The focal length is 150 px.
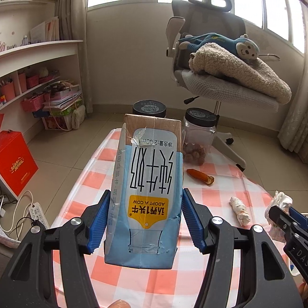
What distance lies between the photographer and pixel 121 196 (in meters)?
0.095

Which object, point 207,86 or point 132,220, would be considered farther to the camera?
point 207,86

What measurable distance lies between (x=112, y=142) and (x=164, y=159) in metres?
0.455

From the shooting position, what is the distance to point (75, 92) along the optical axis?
1.042 m

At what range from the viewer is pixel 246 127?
1.253 meters

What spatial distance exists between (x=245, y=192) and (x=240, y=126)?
1.135 m

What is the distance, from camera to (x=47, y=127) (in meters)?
1.088

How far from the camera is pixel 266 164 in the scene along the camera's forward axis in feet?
2.933

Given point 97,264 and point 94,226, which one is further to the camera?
point 97,264

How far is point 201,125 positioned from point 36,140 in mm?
1323

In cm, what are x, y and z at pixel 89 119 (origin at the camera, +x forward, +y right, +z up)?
(125.0, -60.5, 33.2)

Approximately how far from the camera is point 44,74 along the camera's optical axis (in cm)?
78.8

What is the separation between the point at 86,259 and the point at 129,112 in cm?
127.2

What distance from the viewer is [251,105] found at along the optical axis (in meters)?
0.445

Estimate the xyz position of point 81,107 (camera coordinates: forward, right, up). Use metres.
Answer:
(1.107, -0.625, 0.403)

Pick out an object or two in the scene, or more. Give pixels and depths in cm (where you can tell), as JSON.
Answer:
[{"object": "checked tablecloth", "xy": [216, 196], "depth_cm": 36.9}, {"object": "power strip", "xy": [37, 212], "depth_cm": 48.3}, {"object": "red box", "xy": [11, 156]}]

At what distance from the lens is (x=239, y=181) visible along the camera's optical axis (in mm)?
408

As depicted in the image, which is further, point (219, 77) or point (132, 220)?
point (219, 77)
